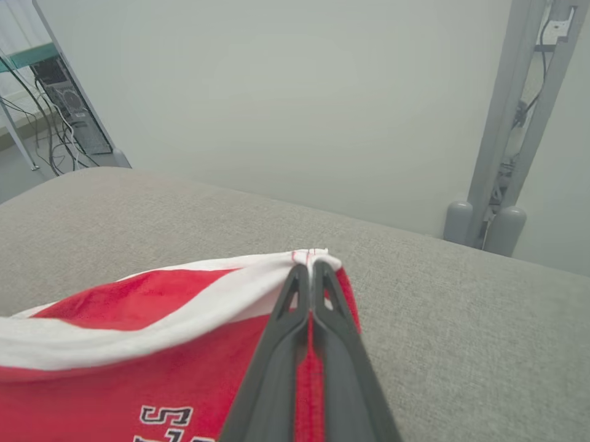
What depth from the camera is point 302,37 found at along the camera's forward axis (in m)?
0.49

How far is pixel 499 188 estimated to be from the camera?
1.515 ft

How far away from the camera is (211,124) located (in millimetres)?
706

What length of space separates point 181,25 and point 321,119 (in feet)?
1.06

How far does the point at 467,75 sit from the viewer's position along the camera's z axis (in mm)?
402

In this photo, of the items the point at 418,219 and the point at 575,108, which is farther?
the point at 418,219

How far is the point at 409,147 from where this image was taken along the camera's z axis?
19.56 inches

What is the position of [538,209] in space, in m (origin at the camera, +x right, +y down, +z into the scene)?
(0.374, -0.019, 0.445)

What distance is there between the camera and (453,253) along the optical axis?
0.800ft

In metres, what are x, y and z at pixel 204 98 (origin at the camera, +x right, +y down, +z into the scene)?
(-0.194, -0.262, 0.674)

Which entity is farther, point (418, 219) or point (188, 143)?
point (188, 143)

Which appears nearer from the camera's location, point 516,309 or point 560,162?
point 516,309

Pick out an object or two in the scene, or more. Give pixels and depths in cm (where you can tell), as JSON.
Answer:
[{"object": "rack", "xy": [61, 97], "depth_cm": 130.9}, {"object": "garment", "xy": [98, 344]}]

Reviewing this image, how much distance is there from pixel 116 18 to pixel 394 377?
0.84m

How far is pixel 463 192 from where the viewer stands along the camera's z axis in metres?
0.49

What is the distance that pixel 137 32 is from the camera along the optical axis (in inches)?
26.00

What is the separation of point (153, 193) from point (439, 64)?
0.42m

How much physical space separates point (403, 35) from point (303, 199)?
359 mm
